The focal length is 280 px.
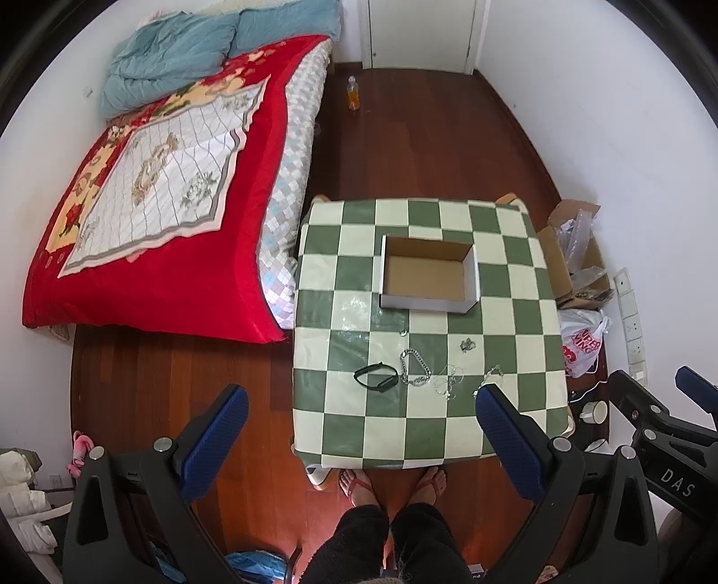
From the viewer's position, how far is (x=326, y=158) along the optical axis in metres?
1.27

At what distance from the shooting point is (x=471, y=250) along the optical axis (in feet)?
1.65

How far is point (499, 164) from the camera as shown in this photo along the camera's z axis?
1.23 meters

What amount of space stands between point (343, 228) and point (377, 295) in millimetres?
178

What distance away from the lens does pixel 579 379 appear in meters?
0.84

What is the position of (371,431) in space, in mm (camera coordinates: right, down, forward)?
(20, 232, 465)

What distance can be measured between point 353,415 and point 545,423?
1.317 ft

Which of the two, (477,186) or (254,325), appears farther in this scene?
(477,186)

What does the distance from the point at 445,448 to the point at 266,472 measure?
2.373ft

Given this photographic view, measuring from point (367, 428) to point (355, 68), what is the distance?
2486 mm

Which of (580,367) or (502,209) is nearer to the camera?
(502,209)

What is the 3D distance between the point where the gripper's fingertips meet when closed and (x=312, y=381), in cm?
39.7

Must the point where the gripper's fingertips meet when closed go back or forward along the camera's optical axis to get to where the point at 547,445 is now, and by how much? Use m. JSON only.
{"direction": "back", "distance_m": 0.065}

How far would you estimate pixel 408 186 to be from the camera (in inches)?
46.63

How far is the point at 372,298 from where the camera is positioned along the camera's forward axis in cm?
54.7

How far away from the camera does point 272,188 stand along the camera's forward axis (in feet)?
2.06

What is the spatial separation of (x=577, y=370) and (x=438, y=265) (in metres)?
0.79

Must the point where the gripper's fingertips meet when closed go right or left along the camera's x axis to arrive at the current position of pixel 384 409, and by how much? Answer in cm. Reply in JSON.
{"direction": "right", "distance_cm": 4.3}

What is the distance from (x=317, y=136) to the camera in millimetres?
1337

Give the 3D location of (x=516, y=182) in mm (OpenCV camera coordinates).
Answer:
(826, -650, 1192)

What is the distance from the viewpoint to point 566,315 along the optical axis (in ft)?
2.69

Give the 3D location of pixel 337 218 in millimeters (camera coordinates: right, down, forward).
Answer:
(-55, -200, 612)

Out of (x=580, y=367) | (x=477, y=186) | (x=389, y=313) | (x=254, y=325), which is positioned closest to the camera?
(x=389, y=313)

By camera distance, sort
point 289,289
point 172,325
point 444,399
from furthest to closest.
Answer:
1. point 172,325
2. point 289,289
3. point 444,399

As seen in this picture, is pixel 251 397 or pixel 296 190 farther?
pixel 251 397

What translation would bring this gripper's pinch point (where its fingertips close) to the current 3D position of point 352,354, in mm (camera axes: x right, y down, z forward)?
(-16, 59, 383)

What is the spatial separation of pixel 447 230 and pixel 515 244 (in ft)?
0.58
